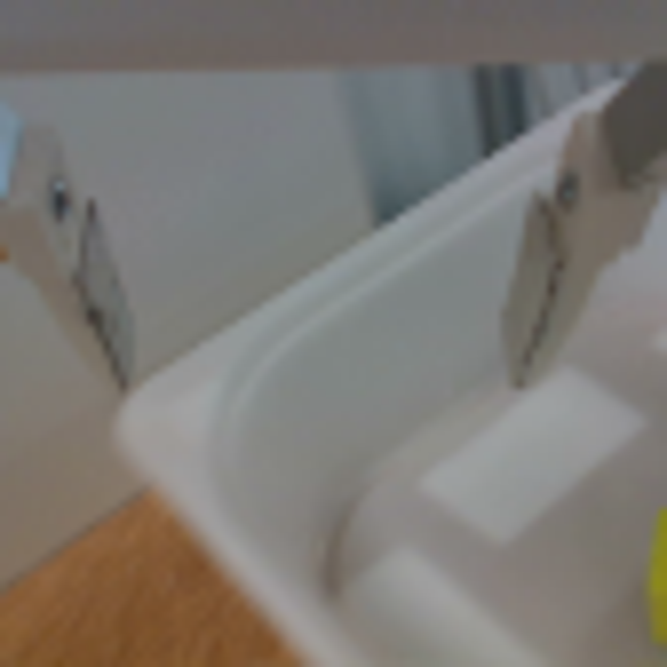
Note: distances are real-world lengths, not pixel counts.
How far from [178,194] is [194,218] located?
14 mm

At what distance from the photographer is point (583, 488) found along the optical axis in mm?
345

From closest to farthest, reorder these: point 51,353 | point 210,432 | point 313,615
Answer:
1. point 313,615
2. point 210,432
3. point 51,353

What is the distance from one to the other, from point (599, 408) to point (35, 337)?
24.4cm

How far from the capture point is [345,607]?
0.329 meters

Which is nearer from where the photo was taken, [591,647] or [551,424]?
[591,647]

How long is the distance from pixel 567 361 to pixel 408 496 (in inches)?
4.12

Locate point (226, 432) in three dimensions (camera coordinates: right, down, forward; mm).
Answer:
(-41, 35, 298)

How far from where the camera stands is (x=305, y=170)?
1.303 ft

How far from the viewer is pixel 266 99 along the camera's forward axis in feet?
1.215

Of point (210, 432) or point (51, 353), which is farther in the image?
point (51, 353)

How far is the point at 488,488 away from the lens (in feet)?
1.168

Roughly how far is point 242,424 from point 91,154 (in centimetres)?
12.4

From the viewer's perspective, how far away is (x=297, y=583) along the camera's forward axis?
0.773ft

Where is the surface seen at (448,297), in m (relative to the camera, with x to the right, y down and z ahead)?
(0.047, -0.016, 0.367)

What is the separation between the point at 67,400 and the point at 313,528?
0.396 ft

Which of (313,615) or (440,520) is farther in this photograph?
(440,520)

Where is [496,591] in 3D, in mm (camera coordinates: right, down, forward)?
(59, 98, 320)

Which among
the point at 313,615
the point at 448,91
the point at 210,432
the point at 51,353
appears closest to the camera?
the point at 313,615

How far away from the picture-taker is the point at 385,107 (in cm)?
91.6

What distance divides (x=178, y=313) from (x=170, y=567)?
11.4 centimetres

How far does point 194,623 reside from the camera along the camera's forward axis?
0.350 meters

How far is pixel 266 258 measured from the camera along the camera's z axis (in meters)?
0.400
